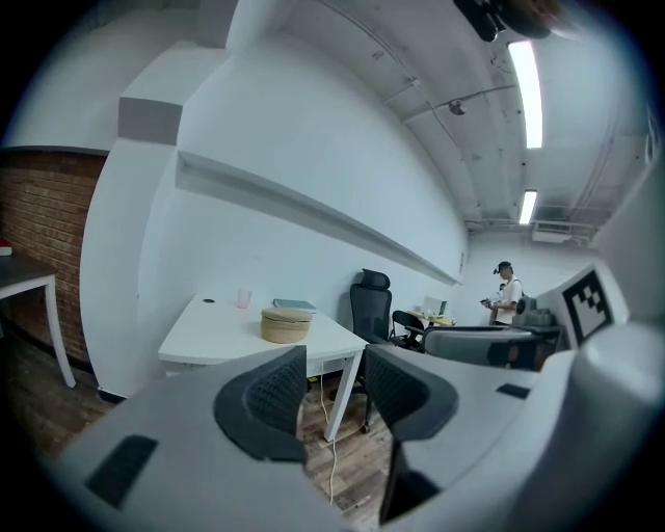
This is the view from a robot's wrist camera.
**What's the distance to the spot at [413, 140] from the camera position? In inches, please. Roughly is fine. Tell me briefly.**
The spot at [413, 140] is at a depth of 66 in.

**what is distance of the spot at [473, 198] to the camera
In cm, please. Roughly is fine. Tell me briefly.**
The spot at [473, 198] has a depth from the camera of 252 cm.

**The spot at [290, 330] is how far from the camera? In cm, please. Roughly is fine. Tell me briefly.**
Looking through the camera, the spot at [290, 330] is about 56 cm away.

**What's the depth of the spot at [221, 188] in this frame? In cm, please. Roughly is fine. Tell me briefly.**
In this image, the depth of the spot at [221, 188] is roughly 76 cm.

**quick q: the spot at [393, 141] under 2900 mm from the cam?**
yes

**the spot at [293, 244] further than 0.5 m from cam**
yes

